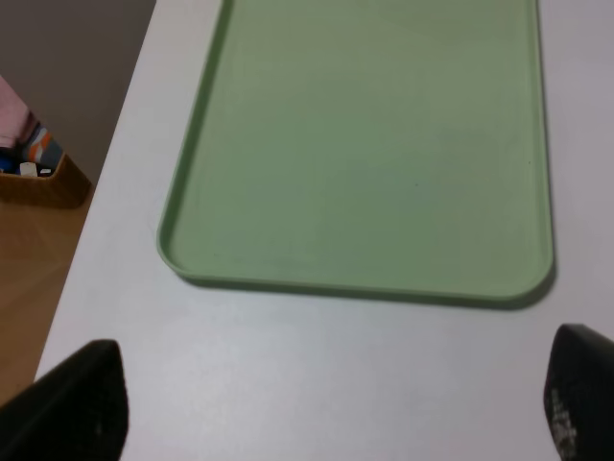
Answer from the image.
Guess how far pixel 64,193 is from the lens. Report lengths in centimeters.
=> Close to 147.2 cm.
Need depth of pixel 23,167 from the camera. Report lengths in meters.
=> Close to 1.438 m.
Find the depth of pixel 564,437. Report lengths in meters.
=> Approximately 0.107 m.
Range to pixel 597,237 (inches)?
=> Maybe 15.1 in.
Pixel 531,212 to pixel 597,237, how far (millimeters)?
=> roughly 43 mm
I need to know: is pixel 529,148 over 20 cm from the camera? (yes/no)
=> yes
